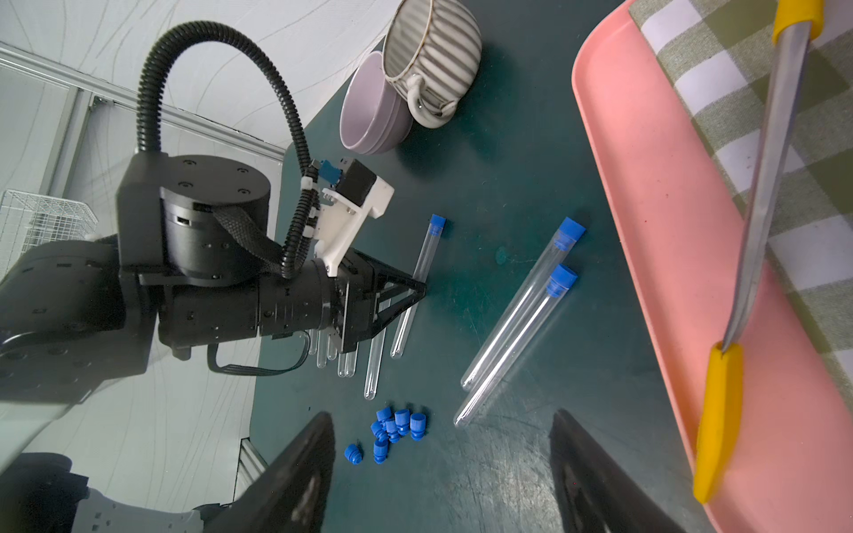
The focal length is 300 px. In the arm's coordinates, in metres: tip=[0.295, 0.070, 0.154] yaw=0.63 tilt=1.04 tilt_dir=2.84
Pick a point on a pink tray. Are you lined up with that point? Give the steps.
Pink tray: pixel (786, 489)
Where the gripper would land, going straight down: (603, 394)
Error right in the picture ≈ 0.072 m
Error up in the picture ≈ -0.032 m
Picture right, in the arm's axes = (cos(yaw), sin(yaw)) = (cos(0.63), sin(0.63)) = (0.808, 0.589)
Picture up, in the arm's axes = (-sin(yaw), cos(yaw)) = (-0.589, 0.808)
Move = error right × picture right + error up × picture up = 0.072 × (0.808, 0.589) + (-0.032) × (-0.589, 0.808) = (0.077, 0.017) m
Goal = tip + move = (0.295, 0.070) + (0.077, 0.017) = (0.372, 0.087) m
Length of the move = √(0.077² + 0.017²) = 0.079 m
Lined up (within 0.02 m)? 0.079 ≥ 0.02, so no
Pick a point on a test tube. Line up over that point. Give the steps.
Test tube: pixel (570, 230)
Where the gripper would land, going straight down: (603, 394)
Error right in the picture ≈ -0.003 m
Error up in the picture ≈ 0.105 m
Picture right, in the arm's axes = (cos(yaw), sin(yaw)) = (cos(0.63), sin(0.63)) = (0.808, 0.589)
Picture up, in the arm's axes = (-sin(yaw), cos(yaw)) = (-0.589, 0.808)
Move = error right × picture right + error up × picture up = -0.003 × (0.808, 0.589) + 0.105 × (-0.589, 0.808) = (-0.064, 0.083) m
Goal = tip + move = (0.295, 0.070) + (-0.064, 0.083) = (0.231, 0.153) m
Length of the move = √((-0.064)² + 0.083²) = 0.105 m
Lined up to begin with (within 0.02 m)? 0.105 ≥ 0.02, so no
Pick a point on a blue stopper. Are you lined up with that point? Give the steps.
Blue stopper: pixel (353, 454)
Where the gripper would land, going straight down: (603, 394)
Error right in the picture ≈ -0.297 m
Error up in the picture ≈ -0.087 m
Picture right, in the arm's axes = (cos(yaw), sin(yaw)) = (cos(0.63), sin(0.63)) = (0.808, 0.589)
Picture up, in the arm's axes = (-sin(yaw), cos(yaw)) = (-0.589, 0.808)
Move = error right × picture right + error up × picture up = -0.297 × (0.808, 0.589) + (-0.087) × (-0.589, 0.808) = (-0.189, -0.245) m
Goal = tip + move = (0.295, 0.070) + (-0.189, -0.245) = (0.106, -0.175) m
Length of the move = √((-0.189)² + (-0.245)²) = 0.309 m
Lined up (within 0.02 m)? 0.309 ≥ 0.02, so no
